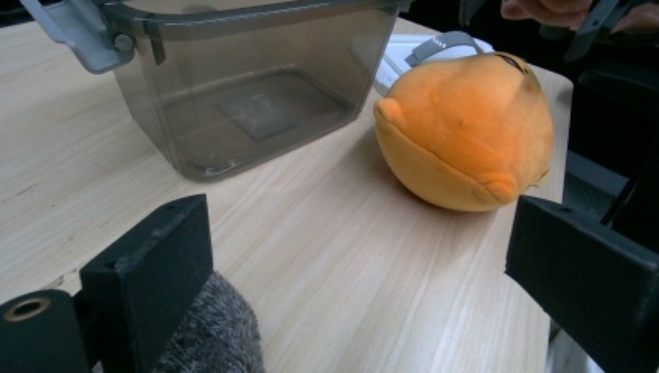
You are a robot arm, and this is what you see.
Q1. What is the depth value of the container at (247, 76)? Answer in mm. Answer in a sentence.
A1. From the lens, the container at (247, 76) is about 213 mm away.

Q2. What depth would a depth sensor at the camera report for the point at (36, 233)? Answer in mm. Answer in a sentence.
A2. In camera coordinates, the point at (36, 233) has a depth of 211 mm.

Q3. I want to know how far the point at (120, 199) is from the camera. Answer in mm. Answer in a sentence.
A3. The point at (120, 199) has a depth from the camera of 239 mm.

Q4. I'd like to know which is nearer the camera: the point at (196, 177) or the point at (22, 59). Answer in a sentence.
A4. Between the point at (196, 177) and the point at (22, 59), the lens is nearest to the point at (196, 177).

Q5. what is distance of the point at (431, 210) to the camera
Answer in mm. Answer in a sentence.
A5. The z-distance from the camera to the point at (431, 210) is 274 mm.

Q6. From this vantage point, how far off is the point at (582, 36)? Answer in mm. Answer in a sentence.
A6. The distance from the camera to the point at (582, 36) is 193 mm.

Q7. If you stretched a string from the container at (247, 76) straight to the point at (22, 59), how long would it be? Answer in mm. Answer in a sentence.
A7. Between the container at (247, 76) and the point at (22, 59), the distance is 297 mm.

